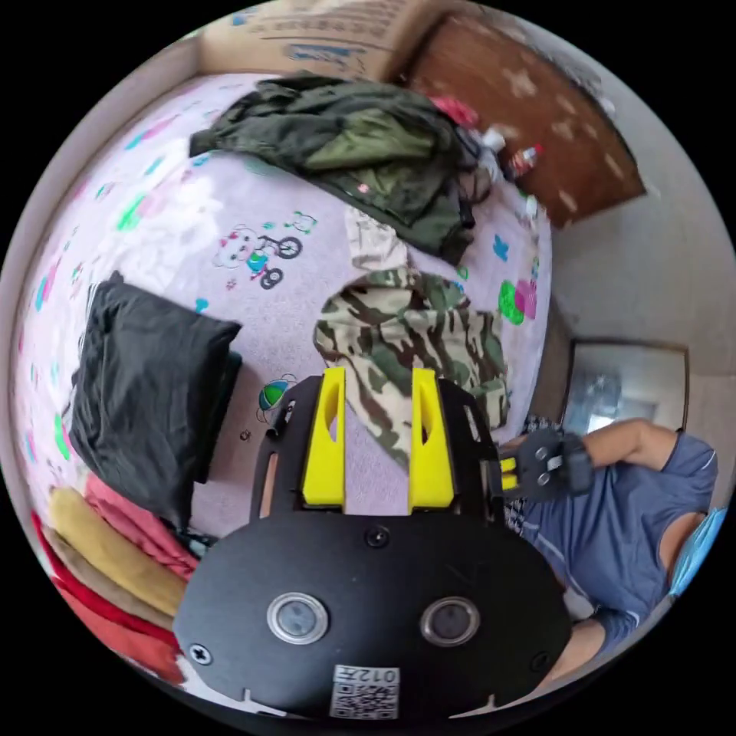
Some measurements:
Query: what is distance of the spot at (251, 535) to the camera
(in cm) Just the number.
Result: 4.5
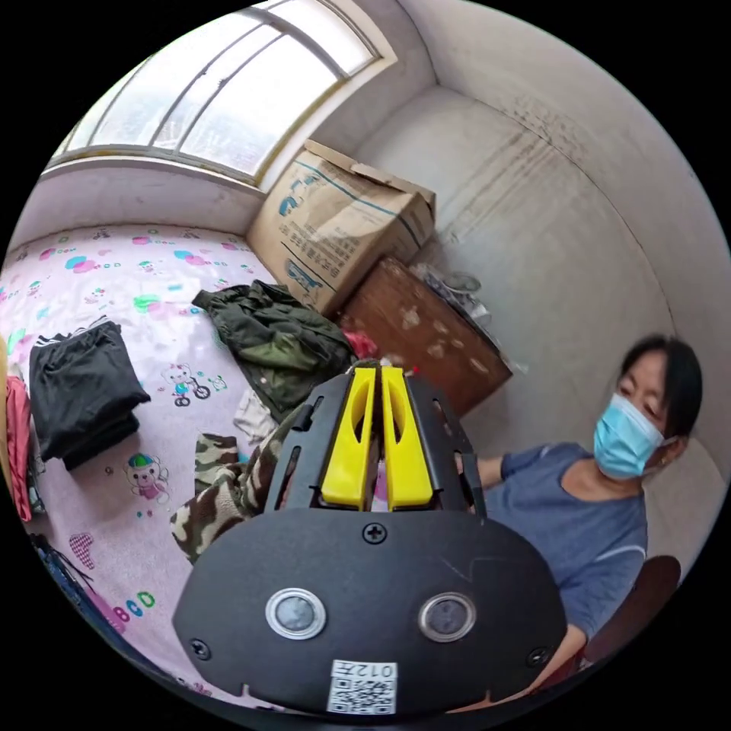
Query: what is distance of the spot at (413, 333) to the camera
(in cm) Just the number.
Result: 122.5
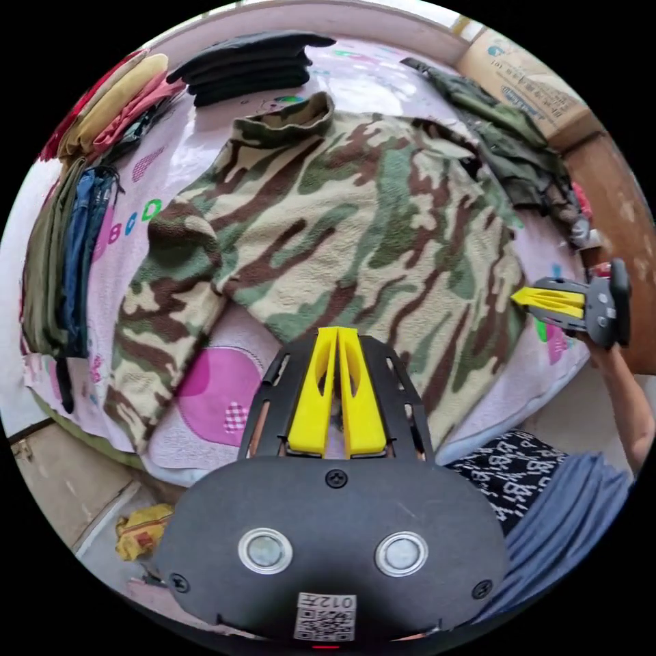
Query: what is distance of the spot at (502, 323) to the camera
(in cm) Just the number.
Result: 23.9
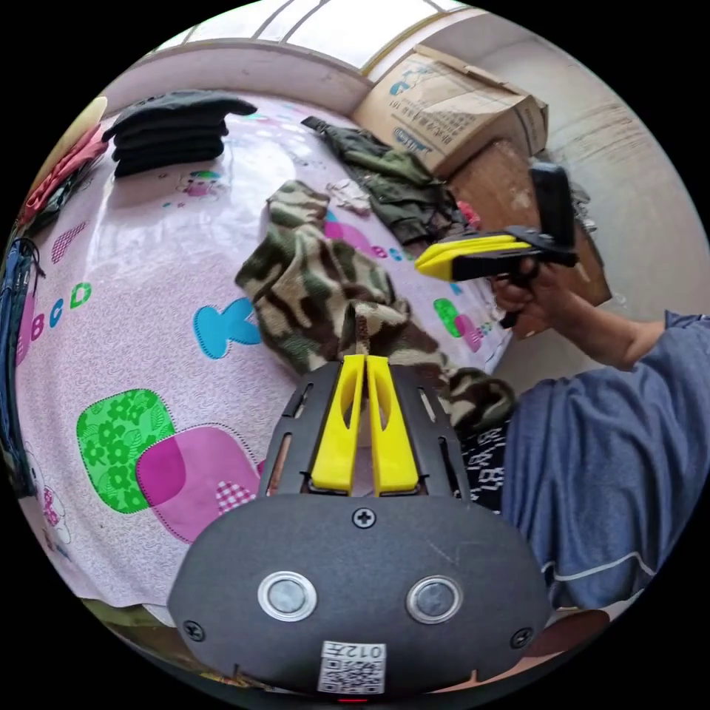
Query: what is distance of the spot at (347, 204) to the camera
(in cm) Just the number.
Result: 46.7
